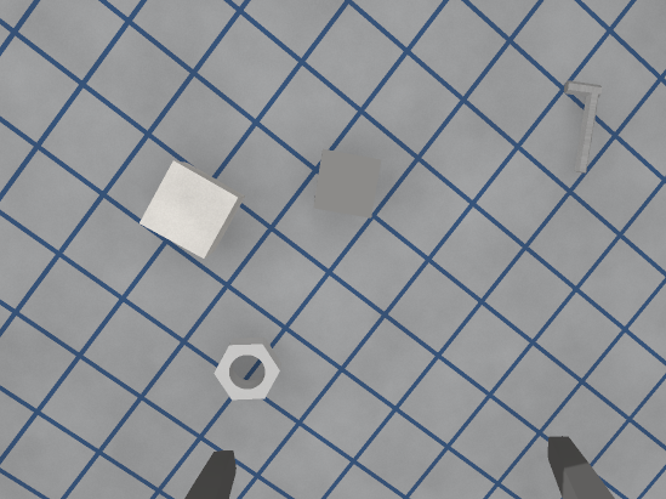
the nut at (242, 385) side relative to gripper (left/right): Left
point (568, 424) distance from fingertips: 296mm
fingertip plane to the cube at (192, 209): 204mm
